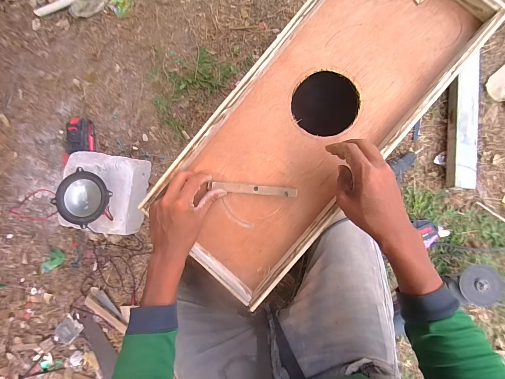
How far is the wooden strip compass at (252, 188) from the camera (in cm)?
45.7
